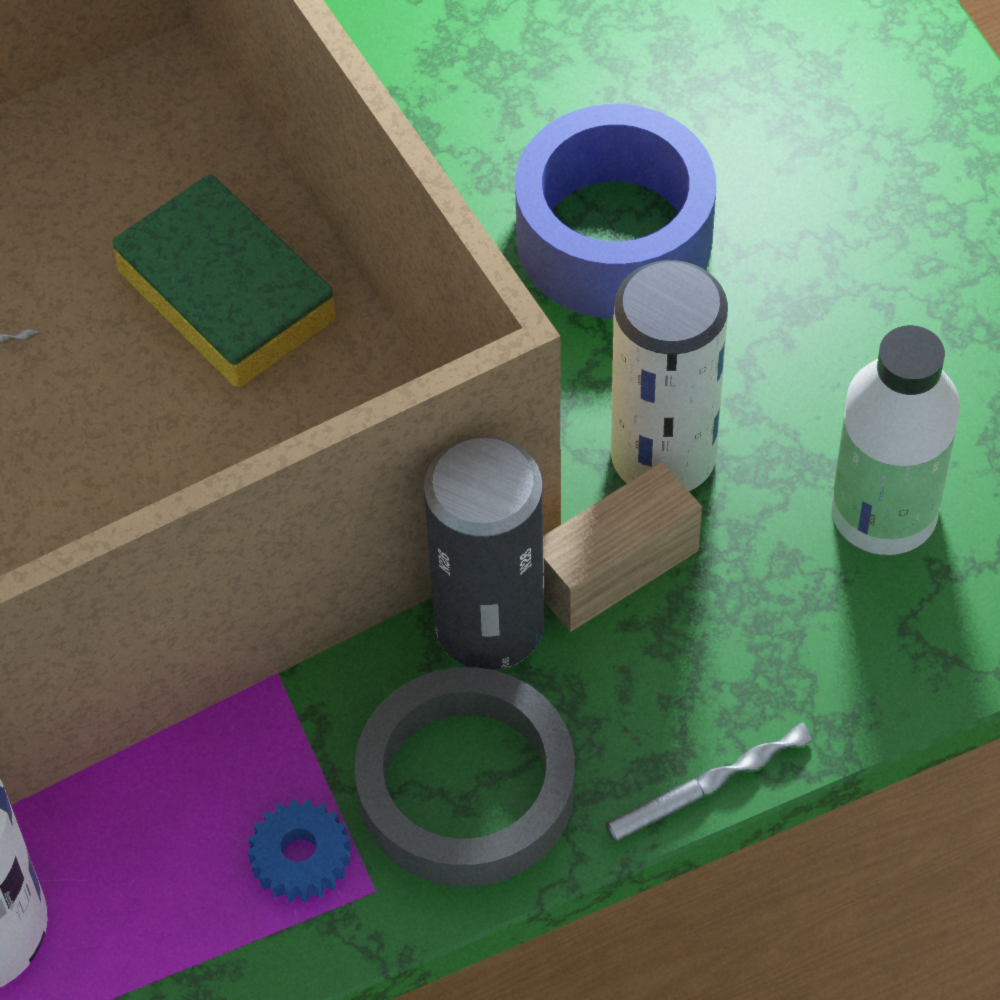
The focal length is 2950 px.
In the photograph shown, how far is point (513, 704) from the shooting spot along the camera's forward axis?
1382 mm

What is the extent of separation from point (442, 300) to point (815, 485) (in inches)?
8.34

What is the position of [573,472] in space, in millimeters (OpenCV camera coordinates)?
(37, -14, 1477)

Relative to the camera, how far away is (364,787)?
136.1cm

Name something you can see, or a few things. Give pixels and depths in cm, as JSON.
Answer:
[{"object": "sponge", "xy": [224, 280], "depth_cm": 150.7}, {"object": "can", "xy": [668, 371], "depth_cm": 136.9}]

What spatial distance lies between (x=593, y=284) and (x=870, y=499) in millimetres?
194

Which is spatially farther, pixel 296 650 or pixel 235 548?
pixel 296 650

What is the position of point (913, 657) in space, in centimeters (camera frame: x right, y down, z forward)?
(19.9, 7.6, 141.8)

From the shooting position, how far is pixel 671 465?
1.44m

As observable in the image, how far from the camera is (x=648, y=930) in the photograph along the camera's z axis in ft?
6.64

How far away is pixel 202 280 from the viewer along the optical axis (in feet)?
4.94

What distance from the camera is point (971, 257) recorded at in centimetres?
154.2

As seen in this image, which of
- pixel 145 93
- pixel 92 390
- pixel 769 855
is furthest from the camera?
pixel 769 855

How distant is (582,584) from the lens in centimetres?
139.8

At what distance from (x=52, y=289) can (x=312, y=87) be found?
0.19m

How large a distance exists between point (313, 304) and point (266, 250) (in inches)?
1.67

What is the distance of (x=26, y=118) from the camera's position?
62.99 inches

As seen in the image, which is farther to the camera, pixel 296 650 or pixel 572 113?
pixel 572 113
